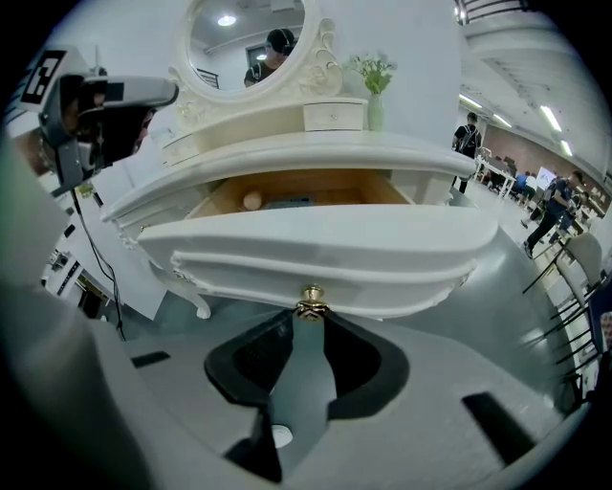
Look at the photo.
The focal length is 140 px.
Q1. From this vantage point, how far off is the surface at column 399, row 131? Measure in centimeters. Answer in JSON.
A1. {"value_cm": 43.3}

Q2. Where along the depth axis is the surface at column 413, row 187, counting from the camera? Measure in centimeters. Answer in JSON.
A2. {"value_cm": 20.6}

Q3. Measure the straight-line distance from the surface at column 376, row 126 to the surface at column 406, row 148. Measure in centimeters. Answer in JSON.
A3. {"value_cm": 37.2}

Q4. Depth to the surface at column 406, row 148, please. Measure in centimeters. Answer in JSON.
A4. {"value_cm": 14.3}

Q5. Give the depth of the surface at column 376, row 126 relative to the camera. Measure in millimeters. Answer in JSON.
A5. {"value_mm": 383}

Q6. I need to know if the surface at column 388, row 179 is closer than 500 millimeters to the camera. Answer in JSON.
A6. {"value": true}

